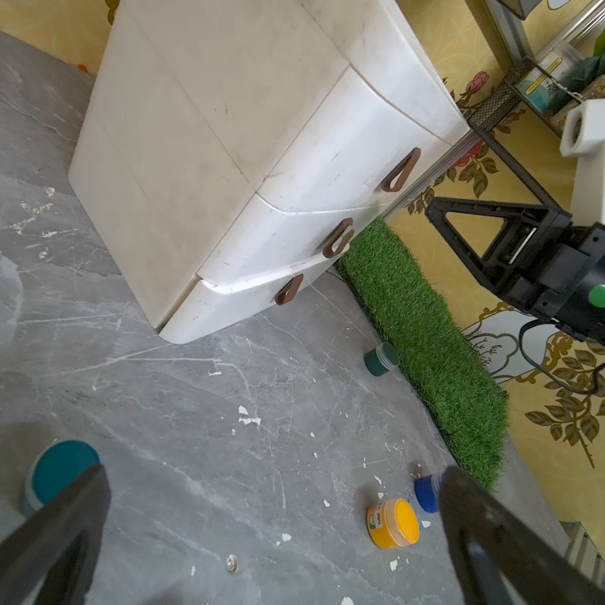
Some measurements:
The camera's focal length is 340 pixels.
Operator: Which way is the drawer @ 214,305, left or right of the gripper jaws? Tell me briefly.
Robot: Relative to the end effector, the drawer @ 214,305 falls on the left.
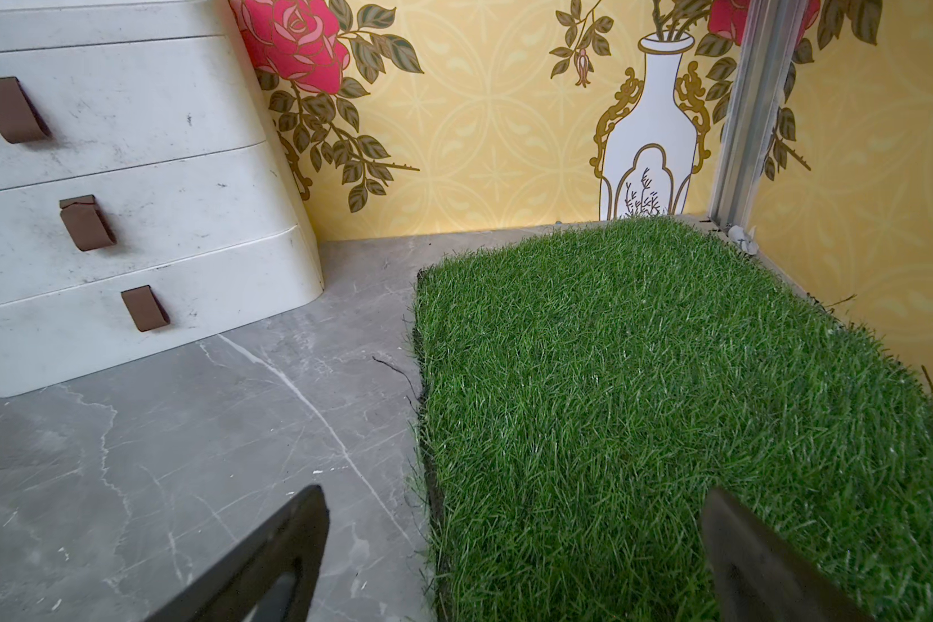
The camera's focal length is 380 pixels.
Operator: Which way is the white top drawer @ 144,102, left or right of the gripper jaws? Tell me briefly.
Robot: Relative to the end effector, the white top drawer @ 144,102 falls on the left.
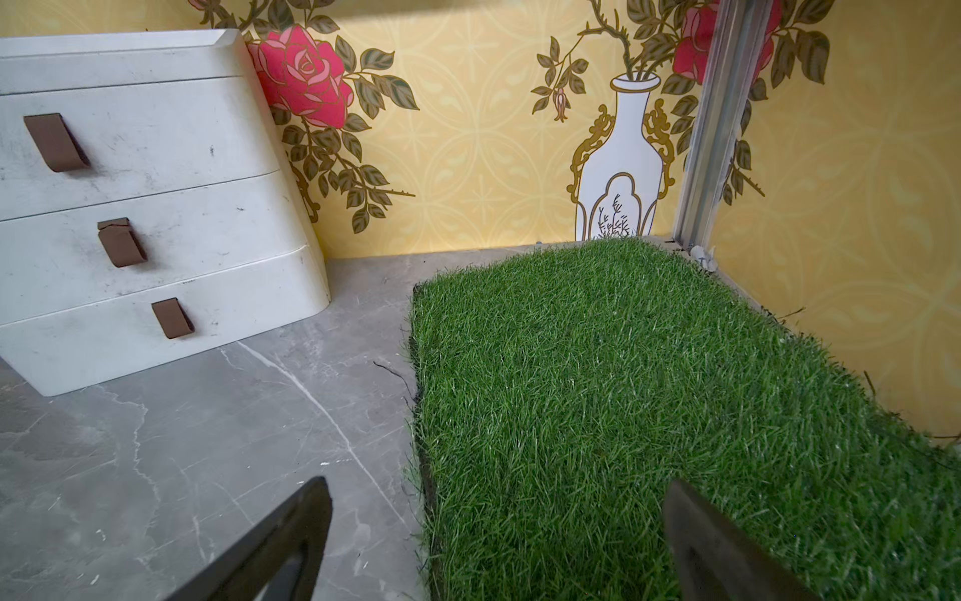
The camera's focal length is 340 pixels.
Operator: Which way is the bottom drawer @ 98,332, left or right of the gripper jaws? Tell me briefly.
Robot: Relative to the end effector, the bottom drawer @ 98,332 falls on the left.
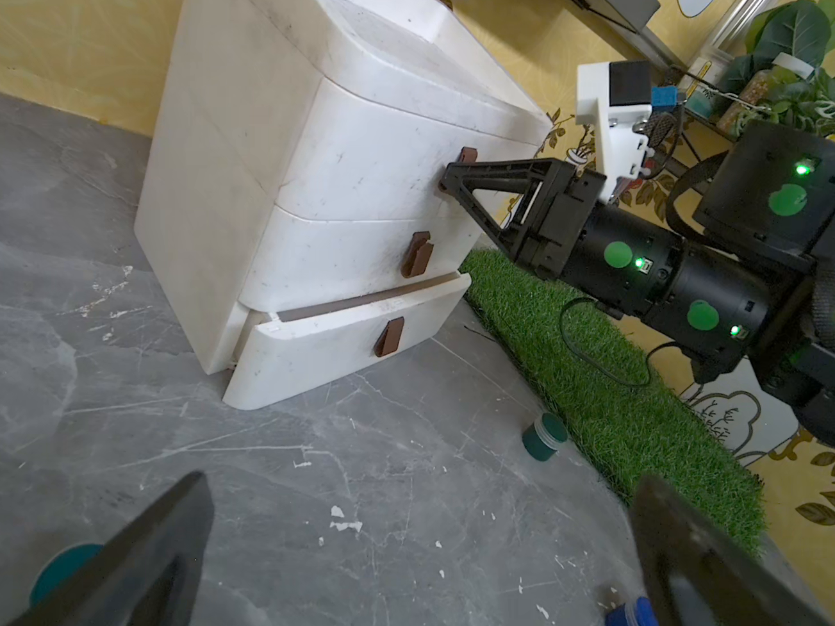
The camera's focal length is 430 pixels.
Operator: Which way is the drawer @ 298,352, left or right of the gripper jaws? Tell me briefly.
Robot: Relative to the end effector, the drawer @ 298,352 falls on the left.
